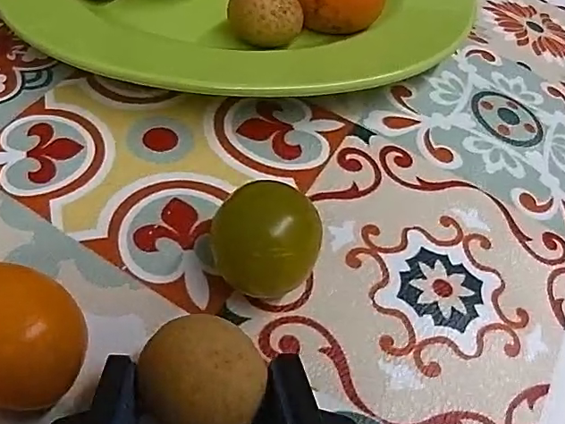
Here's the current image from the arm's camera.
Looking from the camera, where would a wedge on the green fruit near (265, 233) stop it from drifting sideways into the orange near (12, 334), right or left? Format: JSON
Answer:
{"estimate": "left"}
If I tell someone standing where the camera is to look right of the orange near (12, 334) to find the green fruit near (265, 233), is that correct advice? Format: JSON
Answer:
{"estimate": "yes"}
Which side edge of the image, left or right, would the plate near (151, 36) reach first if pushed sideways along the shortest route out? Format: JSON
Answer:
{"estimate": "left"}
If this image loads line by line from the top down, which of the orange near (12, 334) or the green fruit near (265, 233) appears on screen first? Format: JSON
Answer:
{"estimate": "the green fruit"}
